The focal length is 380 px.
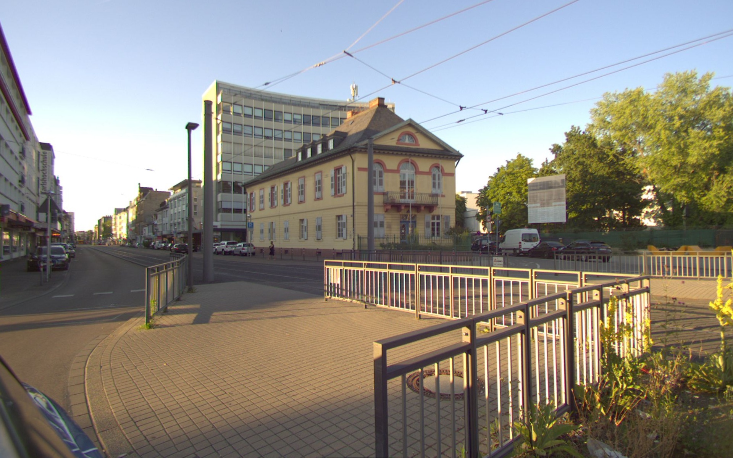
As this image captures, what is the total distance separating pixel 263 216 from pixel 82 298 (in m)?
36.1

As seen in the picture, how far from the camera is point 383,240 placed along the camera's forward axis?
31.7 metres

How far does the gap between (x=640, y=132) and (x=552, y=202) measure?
52.6ft

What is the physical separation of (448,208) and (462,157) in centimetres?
461

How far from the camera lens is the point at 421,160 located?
33132mm

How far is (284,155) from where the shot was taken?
6799 cm

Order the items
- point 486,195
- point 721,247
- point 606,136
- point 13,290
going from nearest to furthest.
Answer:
1. point 13,290
2. point 721,247
3. point 606,136
4. point 486,195

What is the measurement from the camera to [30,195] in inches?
1830

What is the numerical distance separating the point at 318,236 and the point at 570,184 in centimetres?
3847

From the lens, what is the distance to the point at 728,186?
4474 cm

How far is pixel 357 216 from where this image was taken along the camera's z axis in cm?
3107

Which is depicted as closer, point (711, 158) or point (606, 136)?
point (711, 158)

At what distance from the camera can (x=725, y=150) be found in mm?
44415

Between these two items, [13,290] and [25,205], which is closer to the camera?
[13,290]

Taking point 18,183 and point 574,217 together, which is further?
point 574,217

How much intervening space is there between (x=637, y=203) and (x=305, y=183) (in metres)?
45.6

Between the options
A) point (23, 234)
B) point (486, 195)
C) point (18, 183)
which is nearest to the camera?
point (18, 183)

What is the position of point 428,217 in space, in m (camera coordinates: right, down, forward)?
(5.91, -0.86, 33.17)

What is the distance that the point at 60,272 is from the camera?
21614 mm

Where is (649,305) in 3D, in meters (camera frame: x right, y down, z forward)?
(6.04, 1.58, 7.98)

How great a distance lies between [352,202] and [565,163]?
40047 mm

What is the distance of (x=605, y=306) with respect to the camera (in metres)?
8.13

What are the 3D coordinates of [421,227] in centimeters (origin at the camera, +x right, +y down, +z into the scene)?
(525, -4, 3296)
